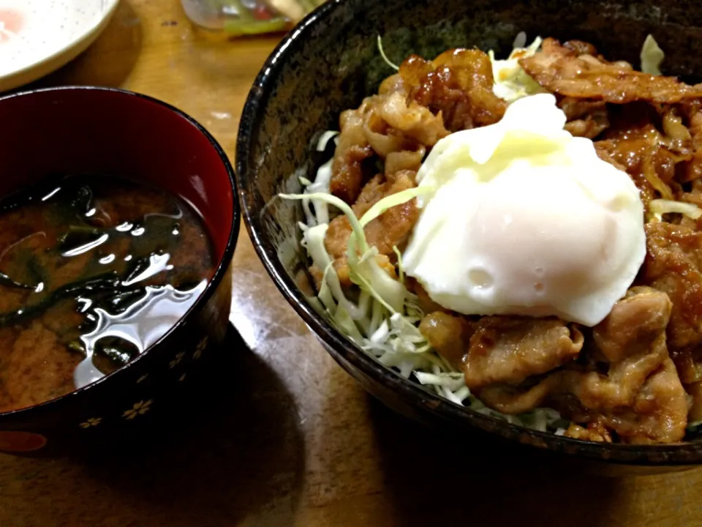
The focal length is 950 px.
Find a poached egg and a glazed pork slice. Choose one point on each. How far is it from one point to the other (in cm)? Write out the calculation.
Poached egg: at (525, 221), depth ≈ 28.5 cm
Glazed pork slice: at (613, 378), depth ≈ 28.2 cm
Offset in the image plane ≈ 5.3 cm
Depth offset = 28.5 - 28.2 = 0.3 cm
Straight-line distance = √(offset in the image plane² + depth offset²) = √(5.3² + 0.3²) = 5.3 cm
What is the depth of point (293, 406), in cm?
33.5
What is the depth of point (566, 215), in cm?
28.4
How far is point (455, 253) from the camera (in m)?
0.29
